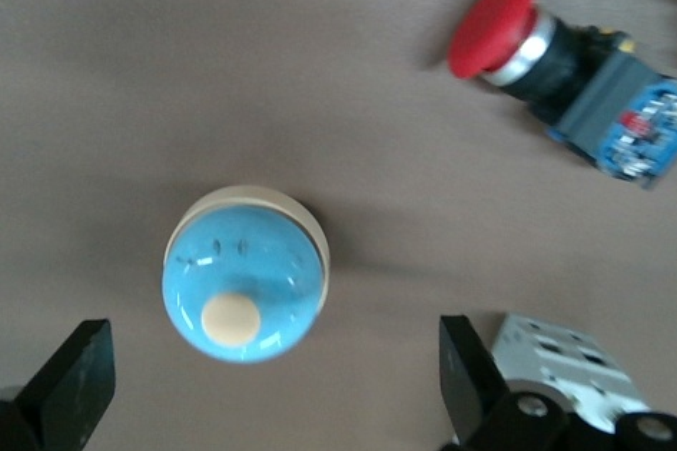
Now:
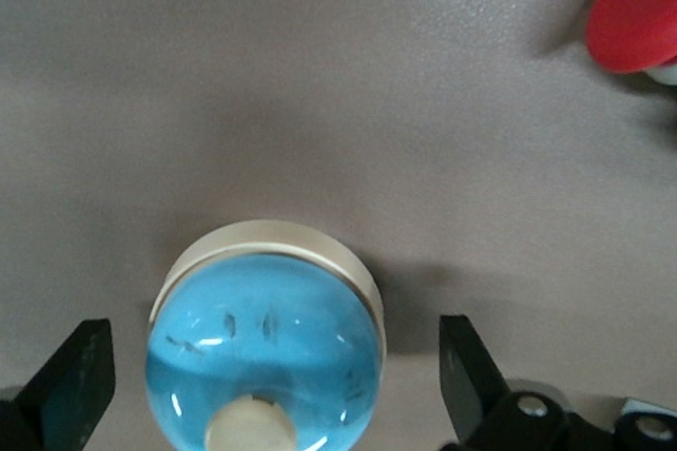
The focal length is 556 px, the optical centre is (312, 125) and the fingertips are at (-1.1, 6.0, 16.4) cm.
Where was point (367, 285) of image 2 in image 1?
[312, 226]
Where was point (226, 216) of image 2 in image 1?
[217, 182]
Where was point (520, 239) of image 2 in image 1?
[421, 193]
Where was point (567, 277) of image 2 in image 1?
[456, 220]
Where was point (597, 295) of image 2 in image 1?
[478, 234]
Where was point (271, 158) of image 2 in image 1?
[246, 141]
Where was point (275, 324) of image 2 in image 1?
[247, 248]
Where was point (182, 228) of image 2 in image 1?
[187, 191]
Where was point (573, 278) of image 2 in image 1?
[460, 221]
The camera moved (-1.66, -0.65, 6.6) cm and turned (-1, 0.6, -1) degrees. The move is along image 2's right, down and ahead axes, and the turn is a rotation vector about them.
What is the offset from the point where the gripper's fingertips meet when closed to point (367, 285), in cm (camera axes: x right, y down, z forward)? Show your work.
In image 1: (312, 226)
Lens distortion: small
With the camera's turn undone = (312, 226) rotated by (1, -0.6, 1) degrees = (305, 216)
Parallax in y = 216 − 285 = -69 px
Pixels from centre = 216 − 125 = 91 px
Depth = (focal length × move down − pixels from centre × move ahead) / parallax = (556 × (-0.65) − 91 × 6.6) / (-69) = (-361.4 − 600.6) / (-69) = -962 / (-69) = 13.9 cm
Right of the camera = (x − centre x) × depth / focal length = (367 − 312) × 13.9 / 556 = 1.4 cm
Down from the camera = (y − centre y) × depth / focal length = (285 − 125) × 13.9 / 556 = 4.0 cm
Offset = (right, down, depth) − fingertips = (1.4, 4.0, 13.9) − (-1.1, 6.0, 16.4) = (2.5, -2.0, -2.5) cm
If I closed now, would that point be between the fingertips? no
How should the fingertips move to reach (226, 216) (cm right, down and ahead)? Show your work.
In image 1: (217, 182)
Lens distortion: small
With the camera's turn undone = (217, 182) rotated by (1, -0.6, 1) degrees = (210, 171)
Parallax in y = 171 − 216 = -45 px
Pixels from centre = 171 − 125 = 46 px
Depth = (focal length × move down − pixels from centre × move ahead) / parallax = (556 × (-0.65) − 46 × 6.6) / (-45) = (-361.4 − 303.6) / (-45) = -665 / (-45) = 14.8 cm
Right of the camera = (x − centre x) × depth / focal length = (226 − 312) × 14.8 / 556 = -2.3 cm
Down from the camera = (y − centre y) × depth / focal length = (216 − 125) × 14.8 / 556 = 2.4 cm
Offset = (right, down, depth) − fingertips = (-2.3, 2.4, 14.8) − (-1.1, 6.0, 16.4) = (-1.2, -3.6, -1.6) cm
If I closed now, would that point be between the fingertips? no
